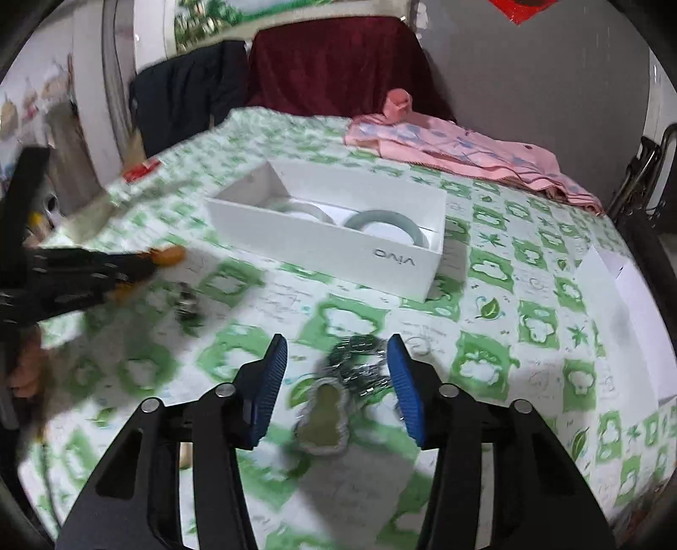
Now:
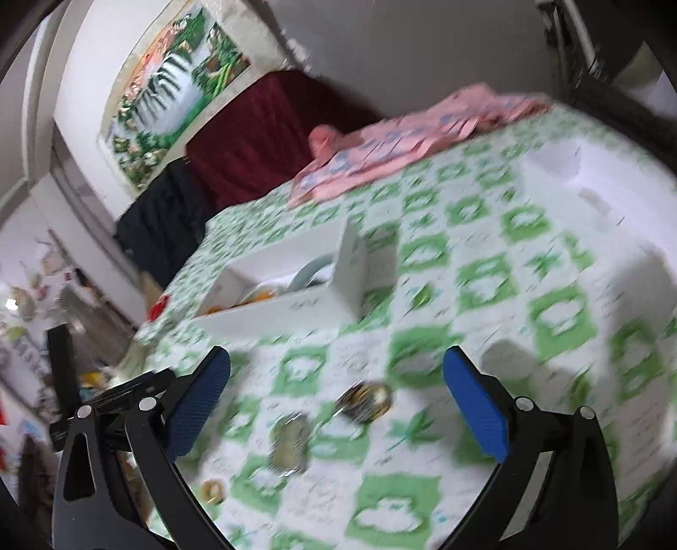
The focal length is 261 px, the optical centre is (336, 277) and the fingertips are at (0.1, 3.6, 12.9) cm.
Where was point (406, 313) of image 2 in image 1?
[476, 317]
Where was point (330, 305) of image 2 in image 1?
[418, 273]
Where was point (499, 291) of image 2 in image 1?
[548, 339]
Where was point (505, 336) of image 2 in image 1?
[547, 378]
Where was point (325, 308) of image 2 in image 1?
[409, 272]
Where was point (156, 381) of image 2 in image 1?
[129, 264]
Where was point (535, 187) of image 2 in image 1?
[589, 273]
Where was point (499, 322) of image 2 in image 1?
[545, 364]
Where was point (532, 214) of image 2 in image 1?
[575, 291]
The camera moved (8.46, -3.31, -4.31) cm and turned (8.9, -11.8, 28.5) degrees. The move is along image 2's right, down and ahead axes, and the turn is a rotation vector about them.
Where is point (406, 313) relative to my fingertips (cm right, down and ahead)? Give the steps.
In image 1: (476, 317)
Lens distortion: too large to triangulate
Estimated depth ≈ 18.1 cm
Right of the camera ≈ 5.1 cm
Down from the camera ≈ 2.6 cm
Offset = (right, down, depth) − fingertips = (5.1, 2.6, 18.1) − (0.1, 3.6, 12.9) = (5.0, -1.0, 5.2) cm
Between the fingers? no
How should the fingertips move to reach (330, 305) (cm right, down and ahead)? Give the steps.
In image 1: (418, 273)
Lens distortion: small
With the camera's turn undone = (418, 273) rotated by (-8.9, 11.8, -28.5) degrees = (476, 257)
Shift in x = 476 − 330 = 146 px
Pixels from centre = 476 − 336 = 140 px
Depth = (focal length × move right − pixels from centre × move ahead) / shift = (261 × 8.46 − 140 × (-4.31)) / 146 = (2208.06 − (-603.4)) / 146 = 2811.46 / 146 = 19.3 cm
Right of the camera = (x − centre x) × depth / focal length = (330 − 336) × 19.3 / 261 = -0.4 cm
Down from the camera = (y − centre y) × depth / focal length = (305 − 277) × 19.3 / 261 = 2.1 cm
Offset = (right, down, depth) − fingertips = (-0.4, 2.1, 19.3) − (0.1, 3.6, 12.9) = (-0.5, -1.5, 6.4) cm
Between the fingers? no
